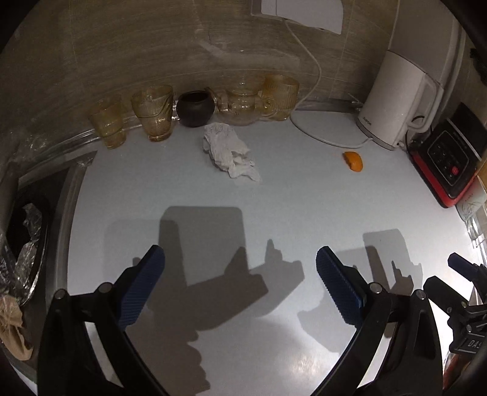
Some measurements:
**Question:** Checking: how far is the white desk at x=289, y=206 from the crumpled white tissue at x=230, y=155?
1. 6.6 cm
2. 10.2 cm
3. 4.2 cm
4. 2.7 cm
**Answer:** 2

**Question:** How wide do my fingers need to spread to hold the crumpled white tissue?
1. 3.0 cm
2. 5.1 cm
**Answer:** 2

**Question:** In terms of distance to the camera, which is greater: the white desk or the small dark pot?
1. the white desk
2. the small dark pot
**Answer:** 2

**Question:** Next: overall length of the crumpled white tissue.
1. 1.2 cm
2. 10.1 cm
3. 5.0 cm
4. 2.5 cm
**Answer:** 2

**Question:** Compute the depth of the crumpled white tissue in camera coordinates.
1. 5.4 cm
2. 11.4 cm
3. 50.2 cm
4. 24.0 cm
**Answer:** 4

